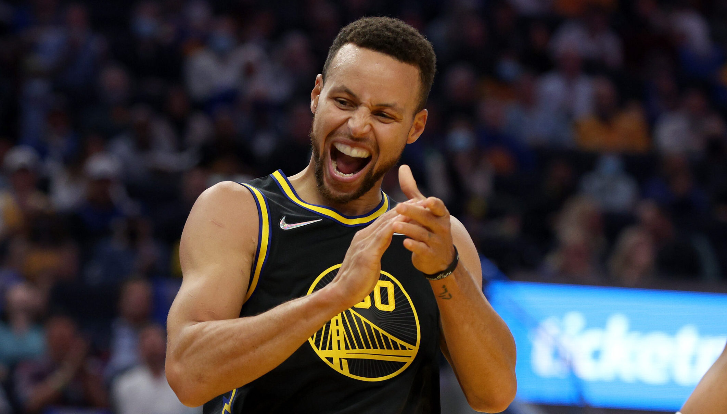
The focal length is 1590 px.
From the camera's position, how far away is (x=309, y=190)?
17.0ft

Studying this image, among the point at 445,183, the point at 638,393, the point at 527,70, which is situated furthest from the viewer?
the point at 527,70

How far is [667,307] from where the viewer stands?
13641 millimetres

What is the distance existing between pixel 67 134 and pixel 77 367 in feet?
20.5

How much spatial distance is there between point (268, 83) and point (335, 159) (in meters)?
16.3

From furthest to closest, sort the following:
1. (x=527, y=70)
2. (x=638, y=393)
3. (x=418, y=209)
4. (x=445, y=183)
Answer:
(x=527, y=70) > (x=445, y=183) > (x=638, y=393) > (x=418, y=209)

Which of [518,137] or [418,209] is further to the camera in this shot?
[518,137]

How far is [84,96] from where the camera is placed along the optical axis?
64.8ft

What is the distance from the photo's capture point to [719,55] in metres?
25.2

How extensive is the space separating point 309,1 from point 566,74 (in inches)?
153

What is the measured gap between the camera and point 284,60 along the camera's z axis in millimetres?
21547

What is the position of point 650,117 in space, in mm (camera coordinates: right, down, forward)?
(4191, -1305, 23266)

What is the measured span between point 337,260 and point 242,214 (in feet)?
1.06

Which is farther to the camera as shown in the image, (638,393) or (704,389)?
(638,393)

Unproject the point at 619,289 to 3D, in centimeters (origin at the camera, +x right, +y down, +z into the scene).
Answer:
(216, 69, 1345)

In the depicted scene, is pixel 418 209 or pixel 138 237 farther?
pixel 138 237

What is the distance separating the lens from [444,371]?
11.9 meters

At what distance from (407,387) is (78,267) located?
11.0 metres

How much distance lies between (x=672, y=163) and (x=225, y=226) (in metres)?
15.7

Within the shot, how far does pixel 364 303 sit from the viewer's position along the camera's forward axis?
4801 mm

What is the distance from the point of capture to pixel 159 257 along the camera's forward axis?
15383 mm

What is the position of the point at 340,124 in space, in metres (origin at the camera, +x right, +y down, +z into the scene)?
(-0.07, -0.25, 4.85)

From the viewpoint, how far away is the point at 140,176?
18297mm
